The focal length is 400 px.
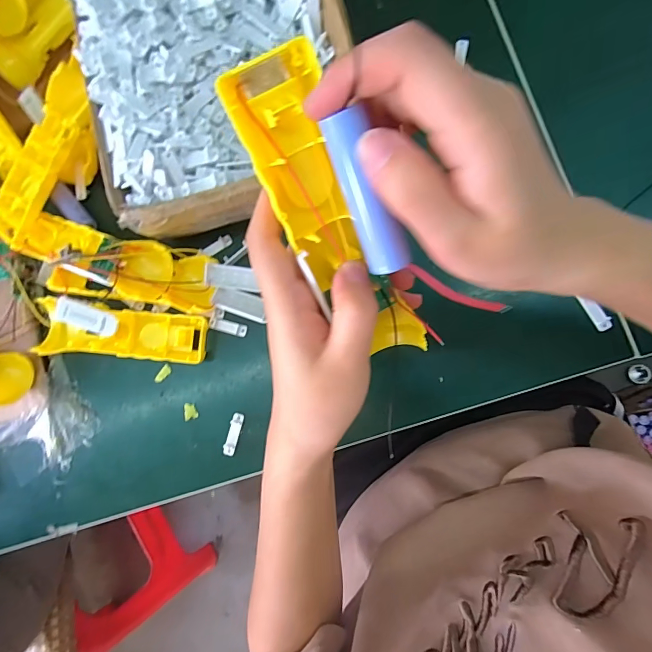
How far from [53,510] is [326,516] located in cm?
29.7

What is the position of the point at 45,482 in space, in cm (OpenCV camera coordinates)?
(-27.2, 15.2, 38.2)

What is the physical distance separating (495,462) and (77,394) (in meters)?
0.403

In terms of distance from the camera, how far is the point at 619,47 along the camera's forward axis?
34.7cm

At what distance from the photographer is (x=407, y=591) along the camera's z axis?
280mm

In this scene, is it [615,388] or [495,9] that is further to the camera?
[615,388]

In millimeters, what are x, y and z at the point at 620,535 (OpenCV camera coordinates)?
(172, 123, 231)

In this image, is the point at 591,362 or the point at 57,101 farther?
the point at 57,101

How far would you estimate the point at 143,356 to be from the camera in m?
0.363

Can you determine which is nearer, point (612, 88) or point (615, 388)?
point (612, 88)

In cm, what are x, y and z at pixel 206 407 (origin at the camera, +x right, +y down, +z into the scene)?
(-11.0, 7.6, 36.8)

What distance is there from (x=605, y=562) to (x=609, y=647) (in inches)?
2.09

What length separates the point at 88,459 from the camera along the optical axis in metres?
0.383

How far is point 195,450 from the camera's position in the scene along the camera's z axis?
36.6cm

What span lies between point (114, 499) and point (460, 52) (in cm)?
51.3

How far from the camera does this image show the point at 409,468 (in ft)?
1.297

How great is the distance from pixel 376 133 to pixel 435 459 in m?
0.328

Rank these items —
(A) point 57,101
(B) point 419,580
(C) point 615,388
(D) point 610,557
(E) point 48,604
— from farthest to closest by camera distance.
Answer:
1. (C) point 615,388
2. (E) point 48,604
3. (A) point 57,101
4. (B) point 419,580
5. (D) point 610,557

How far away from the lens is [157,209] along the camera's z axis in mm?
307

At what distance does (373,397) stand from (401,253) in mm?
195

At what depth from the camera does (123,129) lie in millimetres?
317

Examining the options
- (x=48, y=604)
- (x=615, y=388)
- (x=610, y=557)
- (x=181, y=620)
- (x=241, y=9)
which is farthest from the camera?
(x=181, y=620)

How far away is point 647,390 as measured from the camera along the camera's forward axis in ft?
2.960
